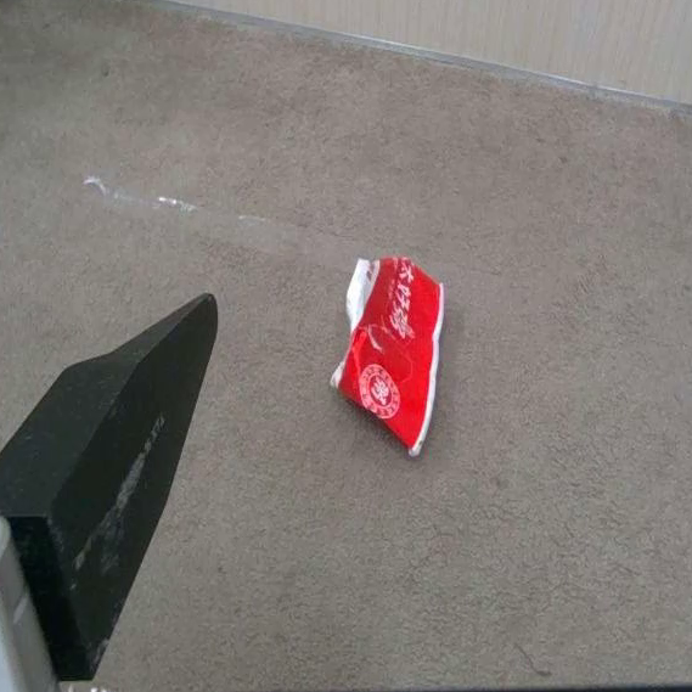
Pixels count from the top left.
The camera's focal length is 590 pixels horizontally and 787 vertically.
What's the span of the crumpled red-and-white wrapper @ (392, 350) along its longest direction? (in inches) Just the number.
5.9

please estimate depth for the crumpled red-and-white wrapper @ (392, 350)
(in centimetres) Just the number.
53.5

